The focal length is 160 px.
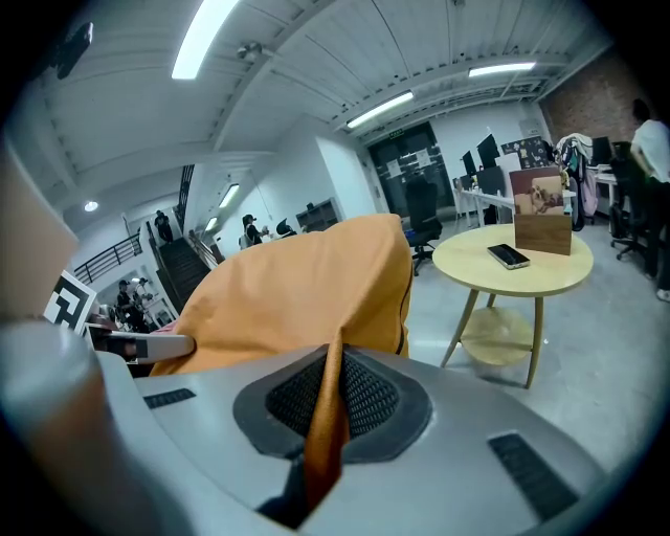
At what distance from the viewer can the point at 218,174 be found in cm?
254.7

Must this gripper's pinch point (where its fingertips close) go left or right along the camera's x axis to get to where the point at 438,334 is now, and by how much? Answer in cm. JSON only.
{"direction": "right", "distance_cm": 73.2}

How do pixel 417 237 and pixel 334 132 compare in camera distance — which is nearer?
pixel 417 237

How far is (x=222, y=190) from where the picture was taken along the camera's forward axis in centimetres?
325.9

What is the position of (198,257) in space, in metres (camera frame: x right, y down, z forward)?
(-4.401, -0.309, 4.116)

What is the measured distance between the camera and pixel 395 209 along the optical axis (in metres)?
4.361

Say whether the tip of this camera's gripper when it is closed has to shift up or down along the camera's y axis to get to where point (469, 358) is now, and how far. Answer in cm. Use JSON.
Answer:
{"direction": "down", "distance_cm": 49.0}

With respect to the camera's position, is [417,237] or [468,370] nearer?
[468,370]

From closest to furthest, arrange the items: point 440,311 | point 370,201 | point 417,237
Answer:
point 440,311
point 417,237
point 370,201

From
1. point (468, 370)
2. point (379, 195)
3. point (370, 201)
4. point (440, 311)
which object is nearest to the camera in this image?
point (468, 370)

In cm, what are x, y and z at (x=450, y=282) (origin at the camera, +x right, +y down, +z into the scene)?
(116.4, 15.8, 140.5)

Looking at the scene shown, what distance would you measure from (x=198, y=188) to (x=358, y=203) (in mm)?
3437

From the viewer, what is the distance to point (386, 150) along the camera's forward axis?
3708 mm

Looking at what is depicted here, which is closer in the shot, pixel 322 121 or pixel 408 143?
pixel 322 121

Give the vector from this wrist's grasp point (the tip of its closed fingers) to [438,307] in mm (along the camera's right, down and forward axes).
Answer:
(876, 294, 1090)

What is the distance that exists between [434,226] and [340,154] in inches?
87.83

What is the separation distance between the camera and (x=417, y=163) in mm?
3513

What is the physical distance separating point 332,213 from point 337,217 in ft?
0.370

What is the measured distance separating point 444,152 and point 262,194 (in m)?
4.554

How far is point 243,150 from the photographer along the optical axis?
204.7 cm

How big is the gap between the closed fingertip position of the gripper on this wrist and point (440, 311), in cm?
139.1

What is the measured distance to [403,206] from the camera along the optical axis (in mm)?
4206

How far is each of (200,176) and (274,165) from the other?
4.870ft

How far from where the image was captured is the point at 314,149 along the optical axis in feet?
7.354

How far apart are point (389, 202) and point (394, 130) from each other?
1953 millimetres

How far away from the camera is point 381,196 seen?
4.208m

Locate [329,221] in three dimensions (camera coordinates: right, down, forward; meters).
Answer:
(-0.119, -0.768, 2.623)
